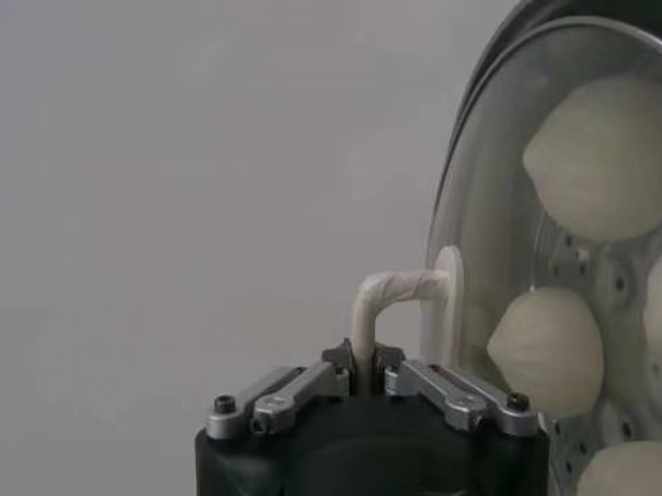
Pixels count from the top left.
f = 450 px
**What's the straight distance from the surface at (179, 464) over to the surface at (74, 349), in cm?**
16.0

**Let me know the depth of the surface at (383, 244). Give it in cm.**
47.6

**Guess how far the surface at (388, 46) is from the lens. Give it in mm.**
493

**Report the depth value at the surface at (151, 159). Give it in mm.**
467

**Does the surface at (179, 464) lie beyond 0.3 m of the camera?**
yes

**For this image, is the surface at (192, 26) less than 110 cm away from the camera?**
yes

